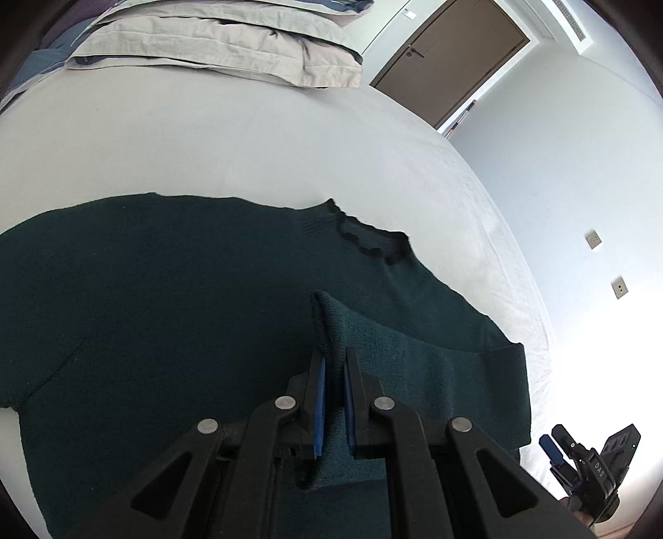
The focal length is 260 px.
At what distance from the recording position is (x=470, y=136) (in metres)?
1.866

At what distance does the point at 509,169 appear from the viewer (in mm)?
1458

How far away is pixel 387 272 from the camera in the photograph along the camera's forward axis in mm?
259

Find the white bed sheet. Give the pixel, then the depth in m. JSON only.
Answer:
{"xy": [207, 145], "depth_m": 0.235}

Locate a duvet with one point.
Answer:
(216,46)

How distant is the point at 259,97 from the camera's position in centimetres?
34.7

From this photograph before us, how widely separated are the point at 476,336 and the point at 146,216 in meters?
0.375

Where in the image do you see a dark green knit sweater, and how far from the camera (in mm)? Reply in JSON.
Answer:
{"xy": [166, 290], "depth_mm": 137}

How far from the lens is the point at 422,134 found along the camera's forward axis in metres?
0.777

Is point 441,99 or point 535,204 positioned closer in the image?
point 535,204

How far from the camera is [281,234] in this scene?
210 millimetres

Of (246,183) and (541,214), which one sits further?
(541,214)

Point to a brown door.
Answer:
(447,62)

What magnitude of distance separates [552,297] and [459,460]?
1602mm

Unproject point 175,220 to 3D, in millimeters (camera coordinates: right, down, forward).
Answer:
(-116, -48, 161)

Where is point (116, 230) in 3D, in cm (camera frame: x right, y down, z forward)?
(-15.3, -3.9, 13.1)

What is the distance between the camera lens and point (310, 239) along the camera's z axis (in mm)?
226

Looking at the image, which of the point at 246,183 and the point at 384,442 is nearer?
the point at 384,442

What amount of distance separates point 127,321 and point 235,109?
337mm

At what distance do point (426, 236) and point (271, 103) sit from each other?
0.347 metres

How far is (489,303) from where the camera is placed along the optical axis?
0.388m
